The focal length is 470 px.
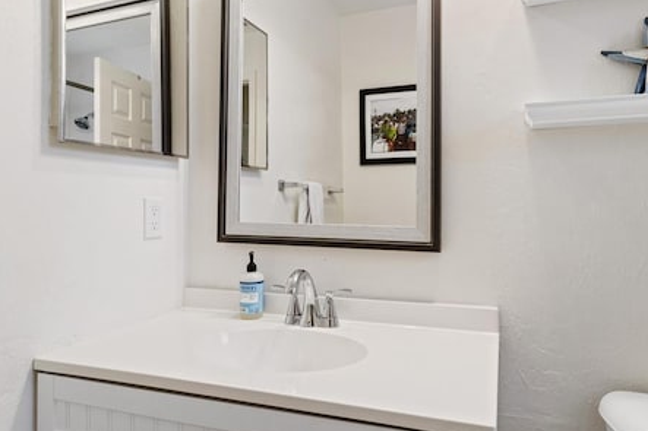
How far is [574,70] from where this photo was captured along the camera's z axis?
1125 millimetres

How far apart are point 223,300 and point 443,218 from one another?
718 mm

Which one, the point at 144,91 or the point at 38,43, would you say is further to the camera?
the point at 144,91

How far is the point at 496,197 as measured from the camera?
3.92 feet

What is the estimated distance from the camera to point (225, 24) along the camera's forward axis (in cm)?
147

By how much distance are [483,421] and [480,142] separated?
0.72 metres

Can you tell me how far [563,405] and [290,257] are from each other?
0.82m

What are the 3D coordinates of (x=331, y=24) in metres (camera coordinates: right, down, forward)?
(0.02, -0.54, 1.33)

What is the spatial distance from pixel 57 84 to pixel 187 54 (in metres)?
0.50

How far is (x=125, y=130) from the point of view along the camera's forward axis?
4.13 ft

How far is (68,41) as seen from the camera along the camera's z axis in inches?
43.3

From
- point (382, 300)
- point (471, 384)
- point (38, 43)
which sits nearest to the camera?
point (471, 384)

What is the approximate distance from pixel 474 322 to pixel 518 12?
31.3 inches

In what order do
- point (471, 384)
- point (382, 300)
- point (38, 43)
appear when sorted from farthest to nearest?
1. point (382, 300)
2. point (38, 43)
3. point (471, 384)

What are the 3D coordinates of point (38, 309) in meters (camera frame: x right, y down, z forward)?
(-0.62, 0.20, 1.07)

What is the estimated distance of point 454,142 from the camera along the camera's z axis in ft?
4.05

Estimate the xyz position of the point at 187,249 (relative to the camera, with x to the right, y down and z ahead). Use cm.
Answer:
(-44, 11, 154)

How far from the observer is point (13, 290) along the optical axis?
3.32 feet

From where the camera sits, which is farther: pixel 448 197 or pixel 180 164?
pixel 180 164

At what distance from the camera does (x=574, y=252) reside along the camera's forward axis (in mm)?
1126

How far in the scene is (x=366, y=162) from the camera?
130cm

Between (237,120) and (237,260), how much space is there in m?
0.44

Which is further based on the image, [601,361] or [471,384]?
[601,361]
